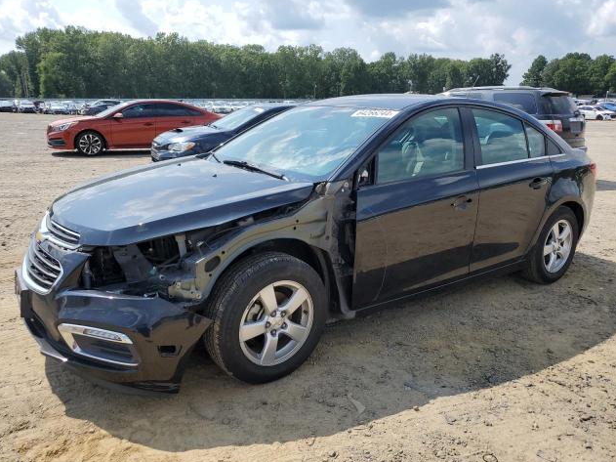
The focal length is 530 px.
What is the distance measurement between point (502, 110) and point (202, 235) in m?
2.94

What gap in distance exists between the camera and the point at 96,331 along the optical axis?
2.76m

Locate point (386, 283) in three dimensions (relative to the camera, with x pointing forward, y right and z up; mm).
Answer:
(3699, 541, -365)

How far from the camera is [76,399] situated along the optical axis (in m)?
3.09

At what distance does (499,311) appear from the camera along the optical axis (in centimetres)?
449

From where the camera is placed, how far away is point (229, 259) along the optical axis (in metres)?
3.00

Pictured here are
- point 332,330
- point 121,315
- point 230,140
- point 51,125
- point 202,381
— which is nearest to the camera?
point 121,315

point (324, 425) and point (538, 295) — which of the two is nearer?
point (324, 425)

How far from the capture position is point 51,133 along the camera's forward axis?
13810mm

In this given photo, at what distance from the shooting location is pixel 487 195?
4.19 meters

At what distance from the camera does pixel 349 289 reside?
11.7 ft

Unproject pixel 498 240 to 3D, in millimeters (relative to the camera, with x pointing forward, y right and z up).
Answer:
(4390, 1564, -80)

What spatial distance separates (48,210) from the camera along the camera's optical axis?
11.8 ft

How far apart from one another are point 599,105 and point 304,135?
61731mm

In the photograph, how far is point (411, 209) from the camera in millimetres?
3711

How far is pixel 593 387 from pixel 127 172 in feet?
11.8

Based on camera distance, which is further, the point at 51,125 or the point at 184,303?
the point at 51,125

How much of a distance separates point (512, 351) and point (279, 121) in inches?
103

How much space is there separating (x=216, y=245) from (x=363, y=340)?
1.49m

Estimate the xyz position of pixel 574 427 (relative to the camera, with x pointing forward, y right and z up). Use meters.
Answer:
(2.97, 1.48, -1.09)

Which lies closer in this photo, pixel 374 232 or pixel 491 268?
pixel 374 232

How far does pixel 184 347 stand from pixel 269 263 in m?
0.66

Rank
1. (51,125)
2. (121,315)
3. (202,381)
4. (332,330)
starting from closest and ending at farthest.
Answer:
(121,315)
(202,381)
(332,330)
(51,125)
